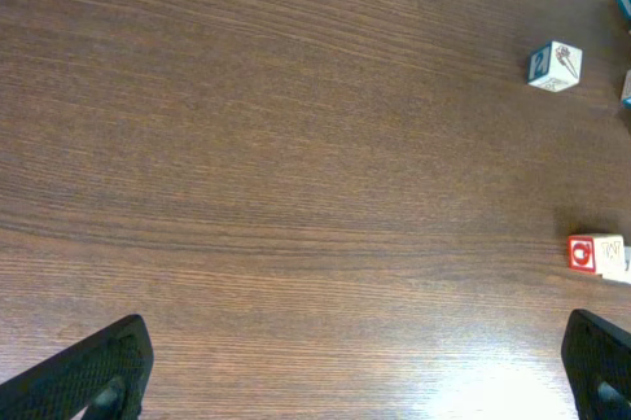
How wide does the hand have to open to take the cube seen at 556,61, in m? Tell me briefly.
The cube seen at 556,61 has a width of 0.041 meters.

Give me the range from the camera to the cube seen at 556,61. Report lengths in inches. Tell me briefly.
The cube seen at 556,61 is at a depth of 13.7 inches.

